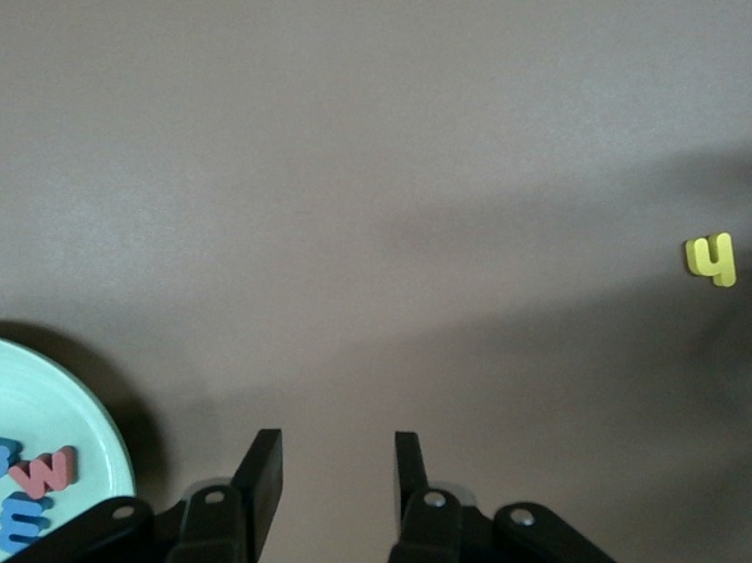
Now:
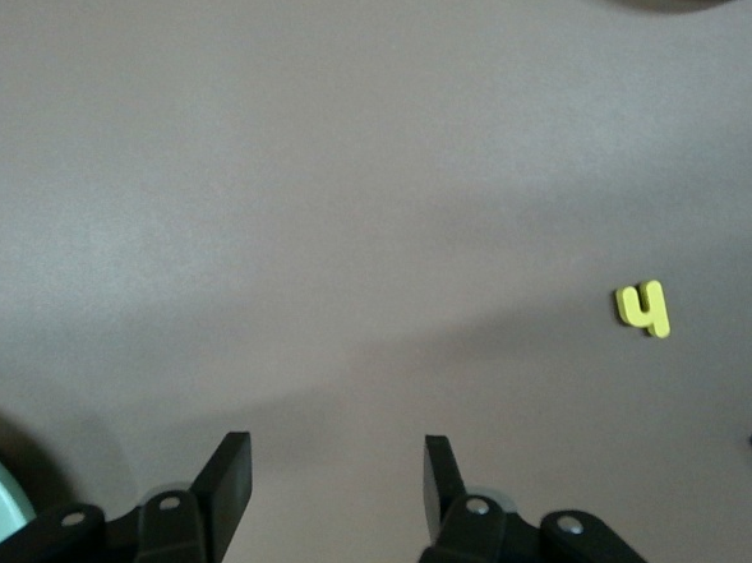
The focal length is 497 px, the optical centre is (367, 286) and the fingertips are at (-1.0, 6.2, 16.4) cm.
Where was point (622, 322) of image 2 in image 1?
[691, 272]
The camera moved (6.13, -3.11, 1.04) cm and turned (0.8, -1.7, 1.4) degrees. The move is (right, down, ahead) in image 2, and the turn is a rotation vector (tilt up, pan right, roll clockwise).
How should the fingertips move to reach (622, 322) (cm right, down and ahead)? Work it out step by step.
In image 1: (691, 272)
Lens distortion: small
Without the rotation = (691, 272) rotated by (-0.8, 1.7, -1.4) degrees = (712, 270)
Disparity in x = 712 - 622 = 90 px
Pixels from centre = 712 - 367 = 345 px
Depth = (focal length · move right - pixels from centre · move ahead) / disparity = (497 · 6.13 - 345 · 1.04) / 90 = (3046.61 - 358.8) / 90 = 2687.81 / 90 = 29.9 cm
Right of the camera ≈ 15.5 cm
Down from the camera ≈ 2.2 cm
Offset = (right, down, depth) - fingertips = (15.5, 2.2, 29.9) - (-1.0, 6.2, 16.4) = (16.5, -4.0, 13.5) cm
Would the fingertips close on that exact spot? no
